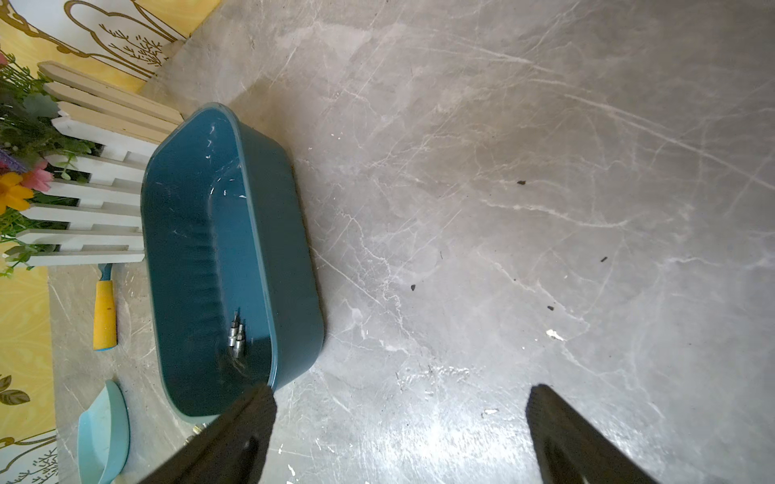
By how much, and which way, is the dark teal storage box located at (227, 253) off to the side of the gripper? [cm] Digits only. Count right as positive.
-19.8
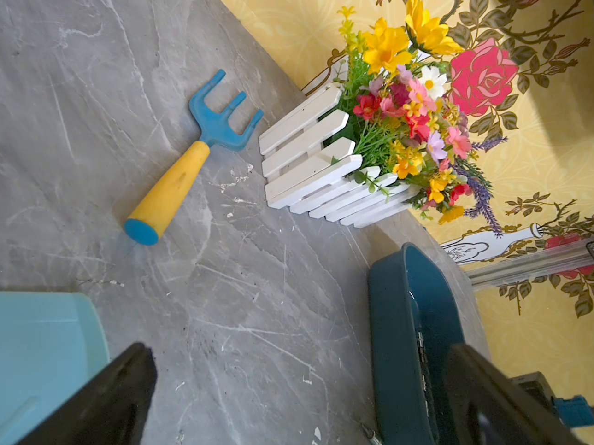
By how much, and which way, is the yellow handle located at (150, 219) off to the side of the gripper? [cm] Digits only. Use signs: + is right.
-10.0
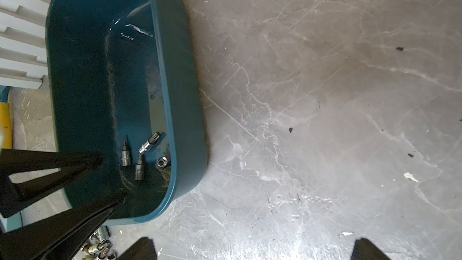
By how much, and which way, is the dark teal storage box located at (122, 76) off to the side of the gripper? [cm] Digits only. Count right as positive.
-17.3
